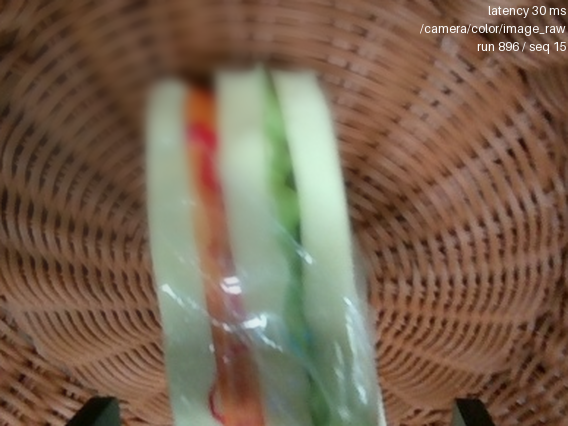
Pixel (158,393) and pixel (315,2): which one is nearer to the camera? pixel (315,2)
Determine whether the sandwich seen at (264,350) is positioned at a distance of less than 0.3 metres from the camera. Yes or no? yes
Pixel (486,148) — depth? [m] 0.172
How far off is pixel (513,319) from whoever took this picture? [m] 0.212
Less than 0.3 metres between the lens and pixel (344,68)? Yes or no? yes
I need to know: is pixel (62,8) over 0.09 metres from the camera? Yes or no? yes
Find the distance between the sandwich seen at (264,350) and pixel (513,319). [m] 0.118
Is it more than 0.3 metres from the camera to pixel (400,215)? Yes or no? no
